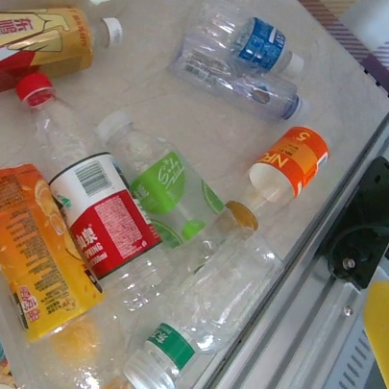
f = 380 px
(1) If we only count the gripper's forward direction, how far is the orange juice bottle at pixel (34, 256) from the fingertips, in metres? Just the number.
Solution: 0.14
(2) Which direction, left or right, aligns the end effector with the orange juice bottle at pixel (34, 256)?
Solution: left
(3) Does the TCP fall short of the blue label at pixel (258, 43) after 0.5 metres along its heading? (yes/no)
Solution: no
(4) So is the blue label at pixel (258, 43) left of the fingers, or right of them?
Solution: right
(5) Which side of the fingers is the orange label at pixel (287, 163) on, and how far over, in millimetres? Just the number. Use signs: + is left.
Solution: -123
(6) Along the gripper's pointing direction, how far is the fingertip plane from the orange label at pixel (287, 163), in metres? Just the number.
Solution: 0.29
